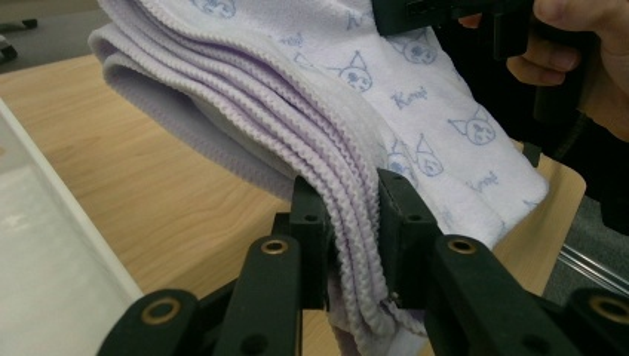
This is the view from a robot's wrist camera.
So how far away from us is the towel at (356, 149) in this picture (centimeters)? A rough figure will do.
10 cm
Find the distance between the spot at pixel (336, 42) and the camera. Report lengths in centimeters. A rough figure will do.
18 cm
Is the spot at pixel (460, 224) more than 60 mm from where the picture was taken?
Yes
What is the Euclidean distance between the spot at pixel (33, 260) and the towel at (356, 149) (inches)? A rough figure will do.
11 in
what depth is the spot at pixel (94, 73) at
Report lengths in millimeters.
421 mm
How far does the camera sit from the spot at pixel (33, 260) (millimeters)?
237 mm
